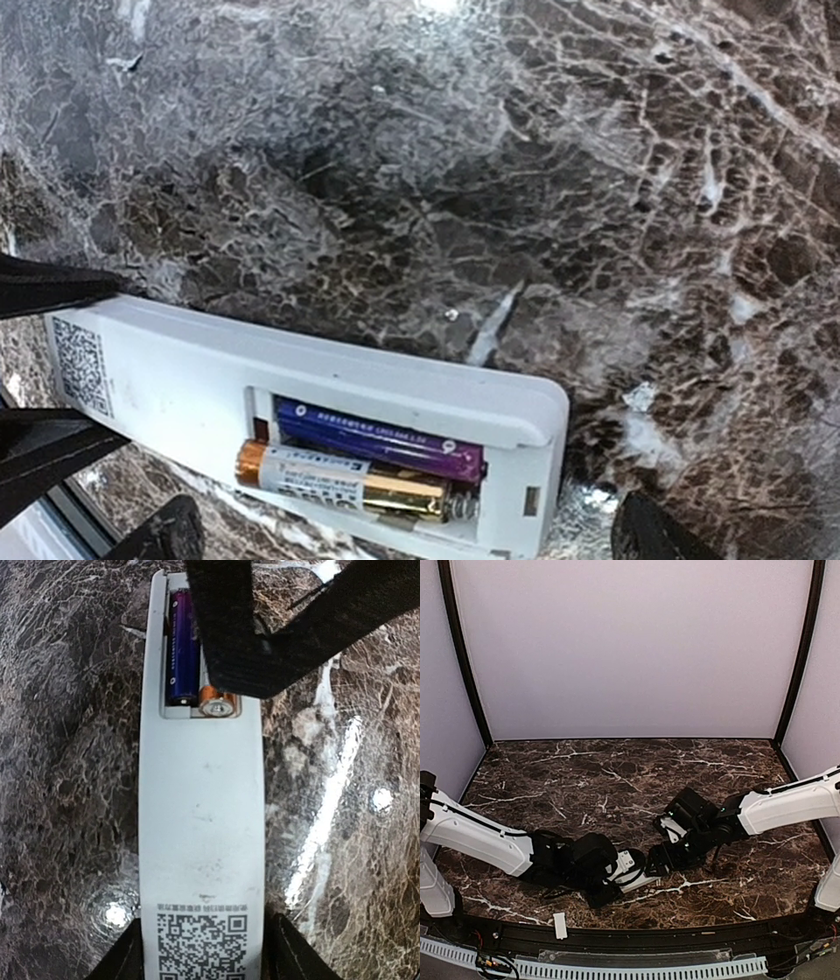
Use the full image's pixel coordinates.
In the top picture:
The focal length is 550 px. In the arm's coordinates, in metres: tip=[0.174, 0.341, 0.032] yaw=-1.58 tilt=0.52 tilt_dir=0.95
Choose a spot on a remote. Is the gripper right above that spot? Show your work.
Remote: at (308, 400)
Where the gripper would land: (410, 526)
Error right in the image ≈ -0.022 m
Error up in the image ≈ 0.022 m
Image right, in the arm's axes = (cos(yaw), sin(yaw)) = (cos(-1.58), sin(-1.58)) = (-0.009, -1.000)
Image up, in the arm's axes = (-sin(yaw), cos(yaw)) = (1.000, -0.009)
Move = error right · image right + error up · image up = -0.022 · (-0.009, -1.000) + 0.022 · (1.000, -0.009) = (0.022, 0.022) m
Target = tip + move = (0.174, 0.341) + (0.022, 0.022) = (0.196, 0.363) m
Length of the move = √(0.022² + 0.022²) = 0.031 m
Lined up (within 0.02 m)? 0.031 ≥ 0.02, so no
